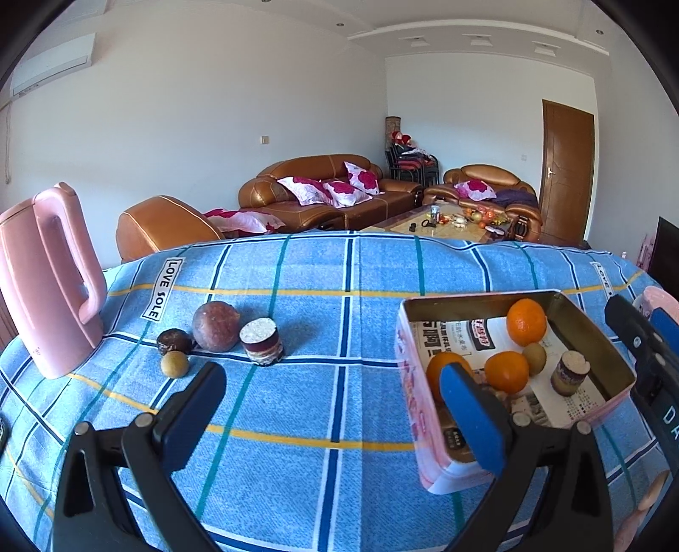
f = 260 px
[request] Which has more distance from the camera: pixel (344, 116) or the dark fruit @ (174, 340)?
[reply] Pixel (344, 116) is the more distant one.
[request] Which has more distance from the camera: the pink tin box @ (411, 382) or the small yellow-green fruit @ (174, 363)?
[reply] The small yellow-green fruit is the more distant one.
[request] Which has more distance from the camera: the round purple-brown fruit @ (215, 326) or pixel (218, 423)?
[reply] The round purple-brown fruit @ (215, 326) is the more distant one.
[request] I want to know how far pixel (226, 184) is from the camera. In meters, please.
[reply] About 2.164 m from the camera.
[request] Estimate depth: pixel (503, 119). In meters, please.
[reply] Approximately 2.588 m.
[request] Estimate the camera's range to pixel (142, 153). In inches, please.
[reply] Maybe 56.8 in.
